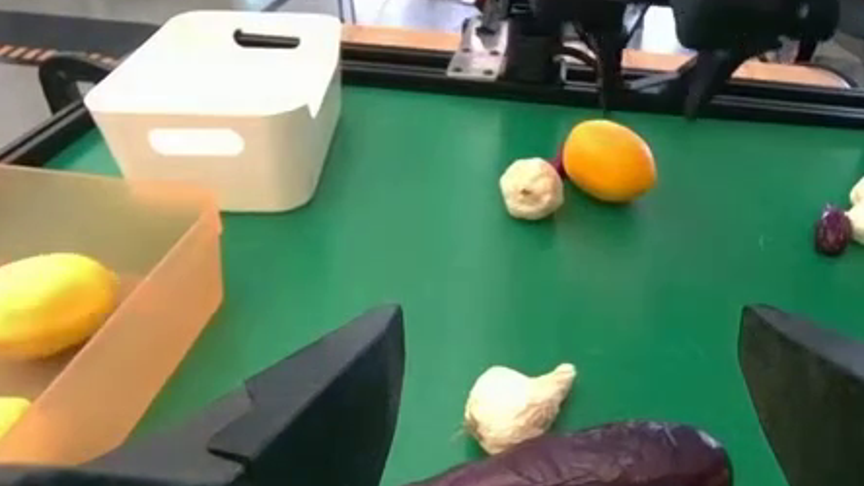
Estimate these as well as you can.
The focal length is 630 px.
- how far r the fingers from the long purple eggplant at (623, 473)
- Around 16.9 centimeters
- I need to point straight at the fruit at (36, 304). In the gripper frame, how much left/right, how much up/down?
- Left 24.8 centimeters, down 8.2 centimeters
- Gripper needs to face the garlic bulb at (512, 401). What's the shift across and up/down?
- Left 1.2 centimeters, down 11.2 centimeters
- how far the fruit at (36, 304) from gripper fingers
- Around 31.9 centimeters
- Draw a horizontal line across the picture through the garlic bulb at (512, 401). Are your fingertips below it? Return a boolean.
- False
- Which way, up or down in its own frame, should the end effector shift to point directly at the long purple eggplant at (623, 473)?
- Down
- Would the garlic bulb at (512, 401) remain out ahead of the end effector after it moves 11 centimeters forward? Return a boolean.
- True
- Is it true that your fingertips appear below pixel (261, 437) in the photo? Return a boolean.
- False
